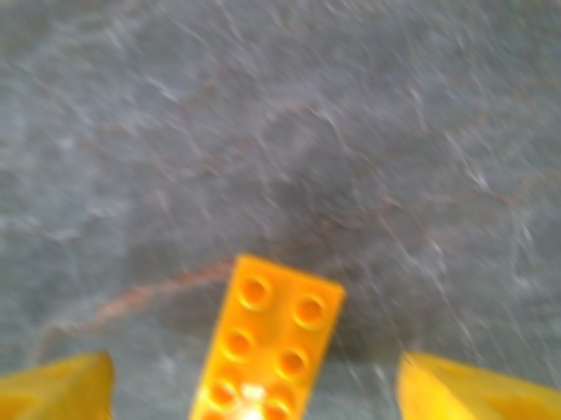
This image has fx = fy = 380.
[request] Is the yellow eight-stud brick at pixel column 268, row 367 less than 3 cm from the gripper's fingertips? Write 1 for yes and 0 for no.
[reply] 1
